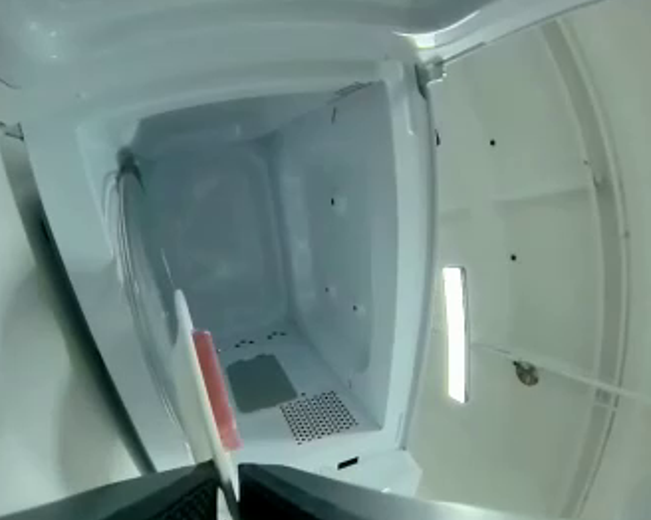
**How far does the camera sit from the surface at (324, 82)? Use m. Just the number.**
0.176

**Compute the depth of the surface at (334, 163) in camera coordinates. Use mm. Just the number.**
278

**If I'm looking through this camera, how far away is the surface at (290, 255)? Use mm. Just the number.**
433

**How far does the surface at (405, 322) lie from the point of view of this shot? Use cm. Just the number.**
23.4

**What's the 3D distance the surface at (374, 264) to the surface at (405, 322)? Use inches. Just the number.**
2.0

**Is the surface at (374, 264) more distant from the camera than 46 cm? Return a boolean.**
false

